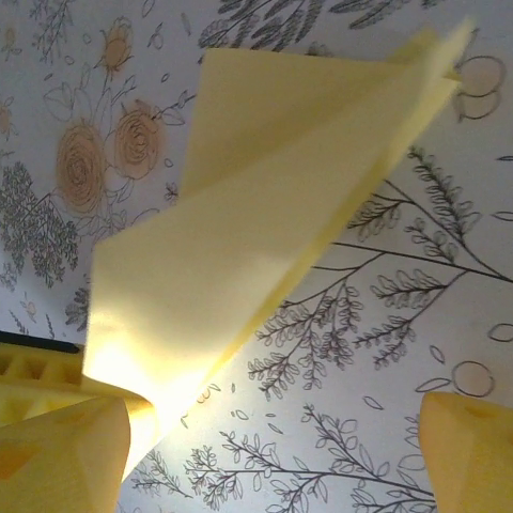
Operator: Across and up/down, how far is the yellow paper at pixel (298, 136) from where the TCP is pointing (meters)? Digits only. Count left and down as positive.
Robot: -0.008, -0.053
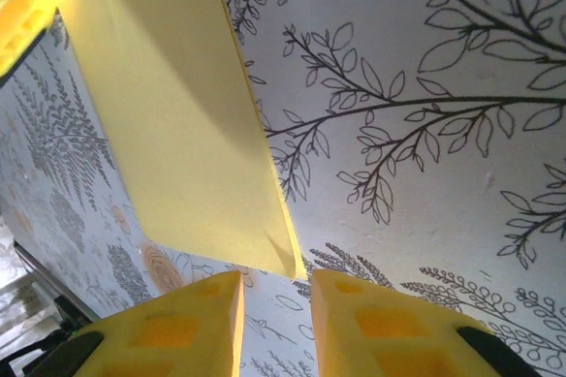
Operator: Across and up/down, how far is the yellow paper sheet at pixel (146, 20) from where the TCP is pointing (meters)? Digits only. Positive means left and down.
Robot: 0.040, -0.057
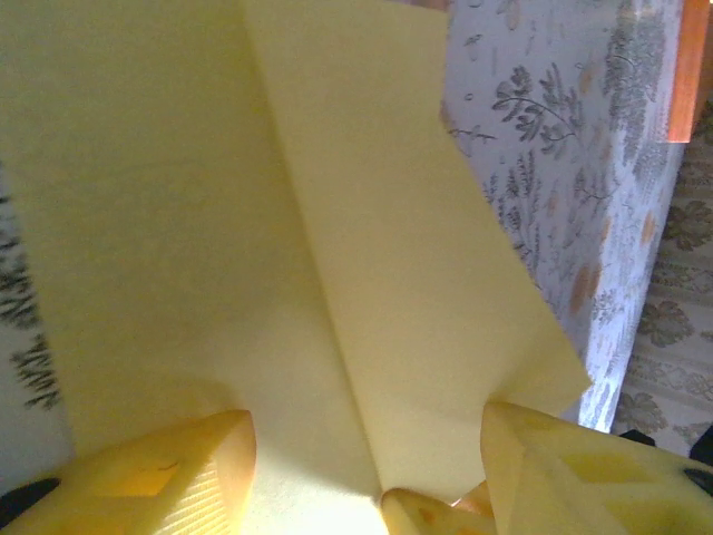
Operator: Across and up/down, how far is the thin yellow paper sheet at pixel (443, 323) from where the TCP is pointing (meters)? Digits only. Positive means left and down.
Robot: -0.019, -0.011
